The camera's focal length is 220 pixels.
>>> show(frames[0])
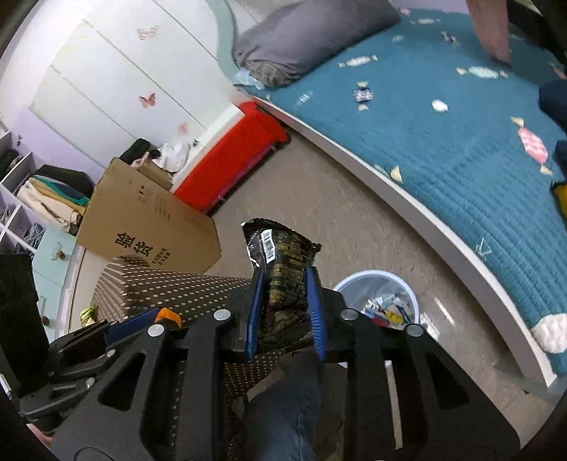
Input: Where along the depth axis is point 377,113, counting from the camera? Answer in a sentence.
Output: Point 377,113 has a depth from the camera of 484 millimeters.
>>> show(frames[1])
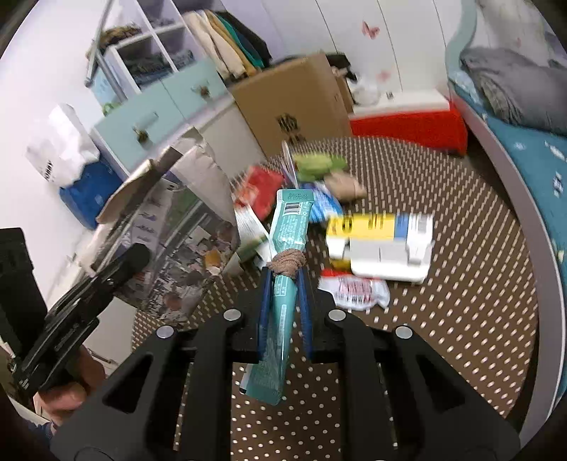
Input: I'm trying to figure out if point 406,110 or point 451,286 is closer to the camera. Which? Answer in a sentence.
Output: Of point 406,110 and point 451,286, nearest the camera position is point 451,286.
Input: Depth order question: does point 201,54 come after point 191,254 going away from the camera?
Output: Yes
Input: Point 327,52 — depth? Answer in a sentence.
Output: Seen from the camera, point 327,52 lies at a depth of 1169 millimeters.
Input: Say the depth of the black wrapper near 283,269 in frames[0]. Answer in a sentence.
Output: The black wrapper near 283,269 in frames[0] has a depth from the camera of 118 millimeters.
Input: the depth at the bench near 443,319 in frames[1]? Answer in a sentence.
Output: The photo places the bench near 443,319 in frames[1] at a depth of 135 millimeters.
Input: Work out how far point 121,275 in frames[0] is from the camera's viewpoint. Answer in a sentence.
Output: From the lens, point 121,275 in frames[0] is about 243 millimeters away.
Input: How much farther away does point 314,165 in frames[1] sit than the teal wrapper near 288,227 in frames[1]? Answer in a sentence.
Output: The difference in camera distance, point 314,165 in frames[1] minus the teal wrapper near 288,227 in frames[1], is 137 millimeters.
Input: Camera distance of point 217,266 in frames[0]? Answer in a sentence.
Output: Relative to the camera, point 217,266 in frames[0] sits at a depth of 1255 millimeters.
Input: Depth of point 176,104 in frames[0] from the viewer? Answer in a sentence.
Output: Point 176,104 in frames[0] appears at a camera distance of 1237 millimeters.
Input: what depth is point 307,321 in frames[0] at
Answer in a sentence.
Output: The z-distance from the camera to point 307,321 in frames[0] is 111 millimeters.
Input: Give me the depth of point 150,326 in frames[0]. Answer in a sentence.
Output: Point 150,326 in frames[0] is at a depth of 66 millimeters.
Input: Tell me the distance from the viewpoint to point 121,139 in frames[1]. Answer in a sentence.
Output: The estimated depth of point 121,139 in frames[1] from the camera is 602 millimeters.
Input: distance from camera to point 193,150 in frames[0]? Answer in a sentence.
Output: Seen from the camera, point 193,150 in frames[0] lies at a depth of 1335 millimeters.
